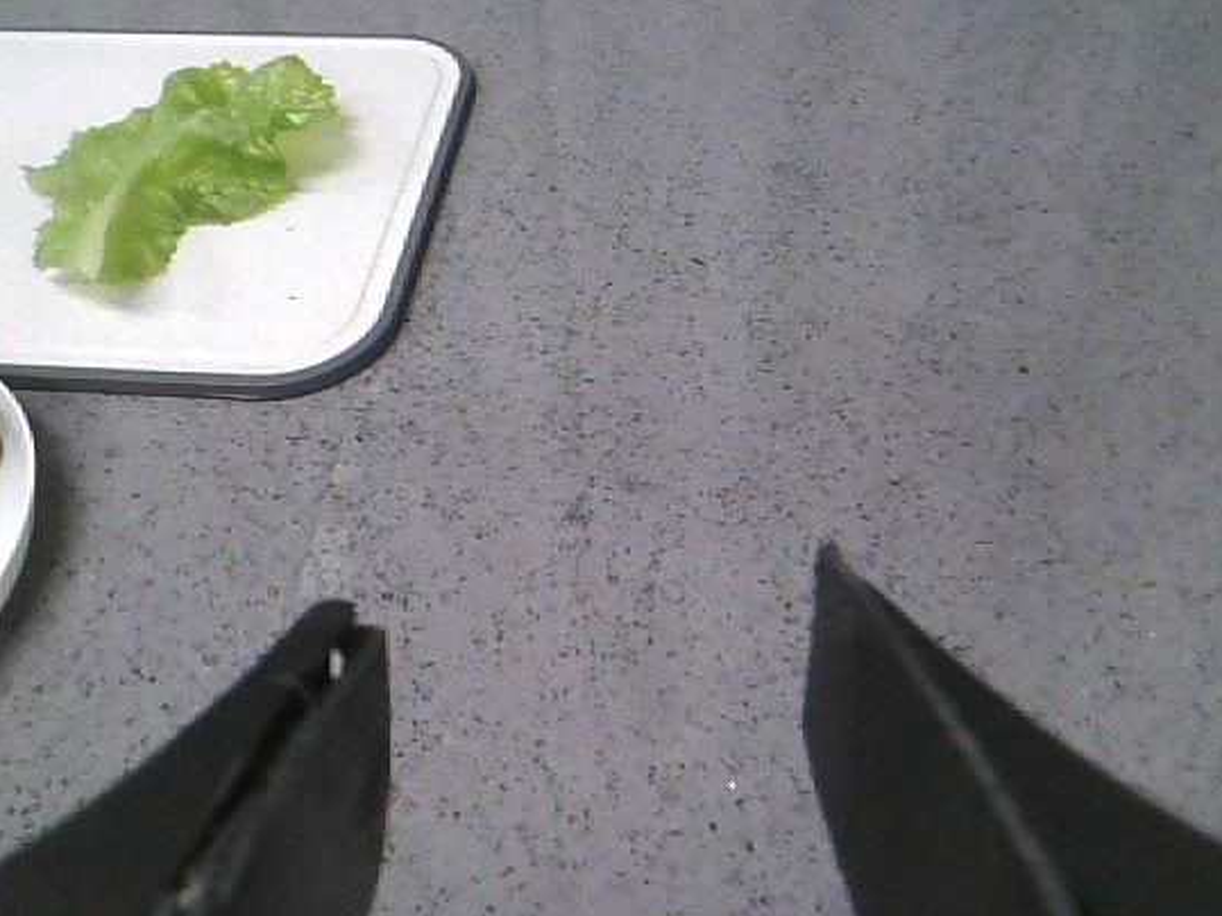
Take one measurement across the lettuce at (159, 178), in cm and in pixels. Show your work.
Actual size ≈ 14.3 cm
Edges: (34, 254), (323, 79)
Size in the image = √((323 − 34)² + (254 − 79)²) = 338 px
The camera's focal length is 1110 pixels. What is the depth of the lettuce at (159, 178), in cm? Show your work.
Distance = focal length × actual size ÷ size in the image = 1110 × 14.3 ÷ 338 = 47.0 cm
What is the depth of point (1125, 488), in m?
0.355
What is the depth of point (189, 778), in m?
0.079
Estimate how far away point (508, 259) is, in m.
0.451
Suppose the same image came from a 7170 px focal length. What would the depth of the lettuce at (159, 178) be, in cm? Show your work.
Distance = focal length × actual size ÷ size in the image = 7170 × 14.3 ÷ 338 = 303.3 cm
